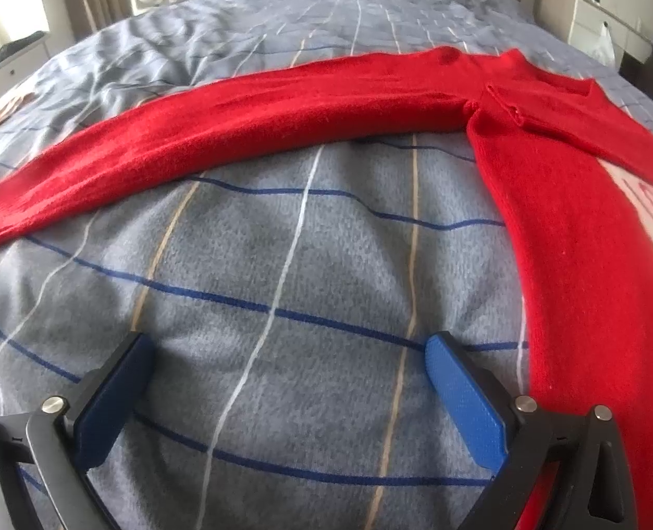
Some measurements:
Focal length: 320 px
<question>Point [43, 290] — depth in inches? Just the number.</question>
<answer>3.7</answer>
<question>Estimate the distance between the camera and point [82, 27]. (in inches) Just the number.</question>
<answer>43.9</answer>
<question>How far away from the viewer does point [230, 117] sit in inches? Just the number.</question>
<answer>6.3</answer>
<question>Does point [550, 250] appear deeper in the image than point [516, 406]? Return a boolean.</question>
<answer>true</answer>
<question>distance from camera to point [435, 459] in inches? Just the number.</question>
<answer>2.9</answer>
<question>From the camera, how far is point [34, 307] in inches? Just the number.</question>
<answer>3.5</answer>
